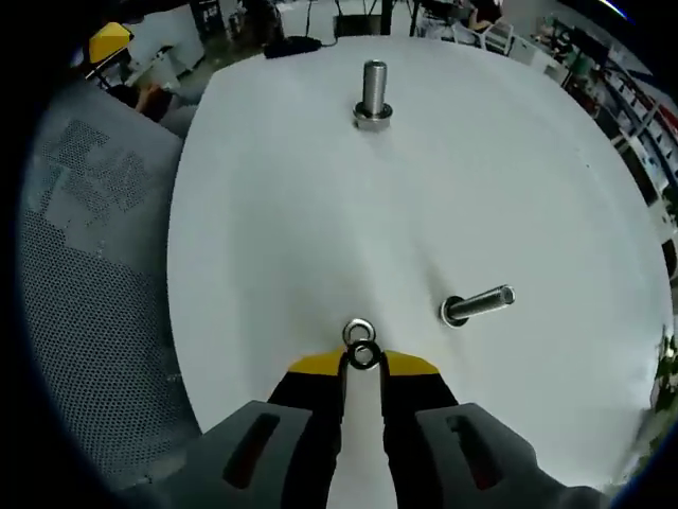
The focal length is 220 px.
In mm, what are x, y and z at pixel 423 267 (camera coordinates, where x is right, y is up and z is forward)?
(43, -9, 137)

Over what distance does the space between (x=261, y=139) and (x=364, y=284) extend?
16.6 centimetres

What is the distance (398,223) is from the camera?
148mm

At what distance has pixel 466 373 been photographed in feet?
0.370

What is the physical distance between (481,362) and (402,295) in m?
0.071

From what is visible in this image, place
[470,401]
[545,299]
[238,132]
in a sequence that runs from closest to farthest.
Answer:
[470,401], [545,299], [238,132]

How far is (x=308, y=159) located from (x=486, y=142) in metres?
0.182

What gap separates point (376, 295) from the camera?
0.131 meters

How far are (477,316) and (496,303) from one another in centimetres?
5.6

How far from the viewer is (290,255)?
14.0 cm

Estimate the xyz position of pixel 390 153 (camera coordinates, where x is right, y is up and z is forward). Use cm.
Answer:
(3.0, 8.4, 17.2)

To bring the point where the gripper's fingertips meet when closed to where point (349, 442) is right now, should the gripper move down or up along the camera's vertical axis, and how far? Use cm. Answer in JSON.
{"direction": "down", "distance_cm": 5.7}

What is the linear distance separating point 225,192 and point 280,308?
0.358 ft

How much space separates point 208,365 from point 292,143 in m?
0.189

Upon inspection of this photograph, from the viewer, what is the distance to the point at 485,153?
0.179 m

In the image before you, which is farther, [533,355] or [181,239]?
[181,239]

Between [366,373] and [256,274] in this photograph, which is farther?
[256,274]

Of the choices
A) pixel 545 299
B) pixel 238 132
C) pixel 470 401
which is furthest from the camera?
pixel 238 132

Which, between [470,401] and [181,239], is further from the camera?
[181,239]

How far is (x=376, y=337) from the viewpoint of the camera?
122mm

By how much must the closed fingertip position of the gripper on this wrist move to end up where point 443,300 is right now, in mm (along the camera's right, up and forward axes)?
(44, 26, 2)

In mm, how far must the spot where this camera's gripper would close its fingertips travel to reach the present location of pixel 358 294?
33

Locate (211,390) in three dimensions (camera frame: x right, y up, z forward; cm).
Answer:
(-9.6, -9.1, 10.6)

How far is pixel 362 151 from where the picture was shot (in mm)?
173

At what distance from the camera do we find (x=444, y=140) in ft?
0.595

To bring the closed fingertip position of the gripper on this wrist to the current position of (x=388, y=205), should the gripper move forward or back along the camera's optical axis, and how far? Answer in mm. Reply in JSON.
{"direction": "forward", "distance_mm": 26}

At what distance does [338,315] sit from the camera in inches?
4.99
